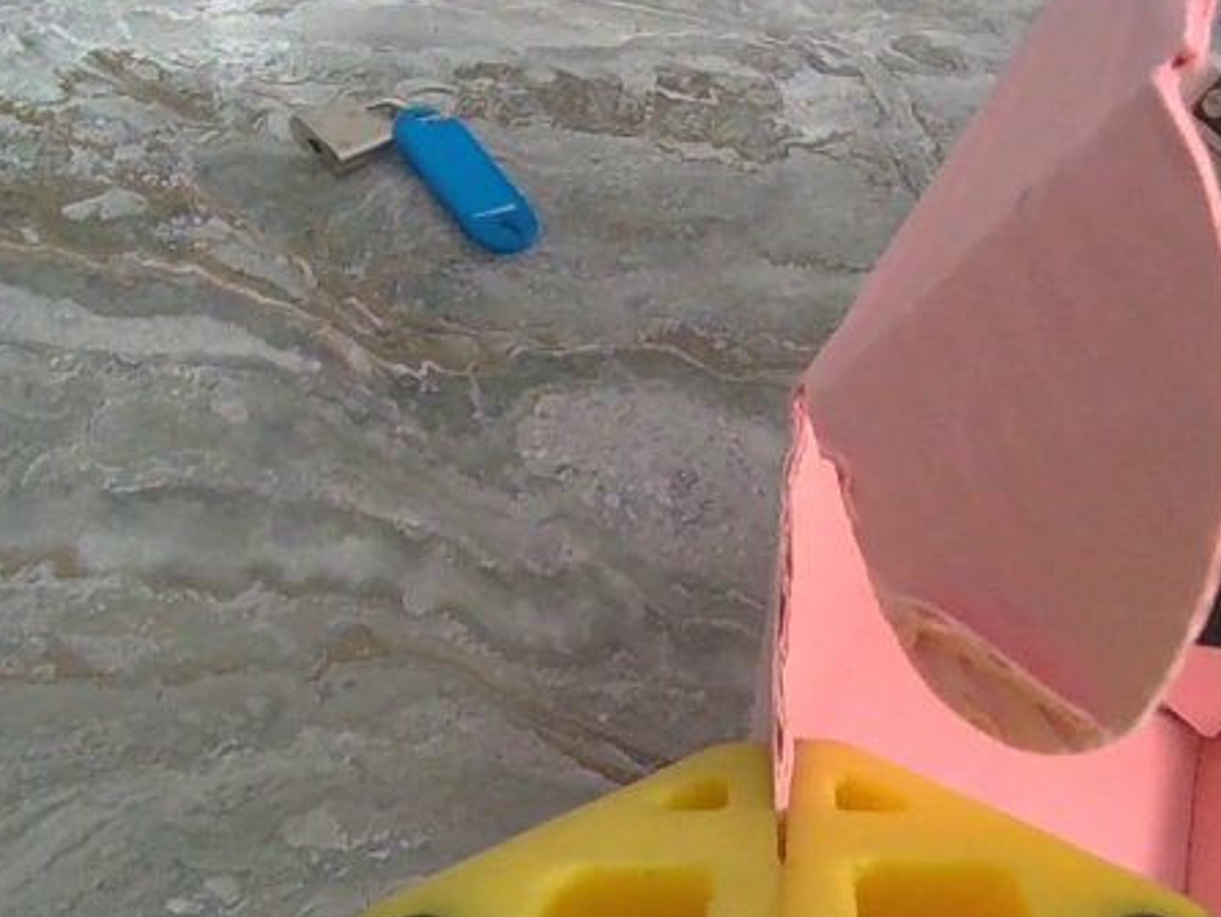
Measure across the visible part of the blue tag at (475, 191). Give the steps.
True span ≈ 4.9 cm
Edge pixels: (406, 109), (524, 250)
Span in the image = √((524 − 406)² + (250 − 109)²) = 184 px
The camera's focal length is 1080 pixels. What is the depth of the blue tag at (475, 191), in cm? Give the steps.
Depth = focal length × true span / span in the image = 1080 × 4.9 / 184 = 28.8 cm
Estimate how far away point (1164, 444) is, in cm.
6.1
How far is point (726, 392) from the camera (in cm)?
28.2
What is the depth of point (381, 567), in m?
0.21
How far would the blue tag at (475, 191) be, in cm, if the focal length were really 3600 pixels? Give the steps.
Depth = focal length × true span / span in the image = 3600 × 4.9 / 184 = 95.9 cm
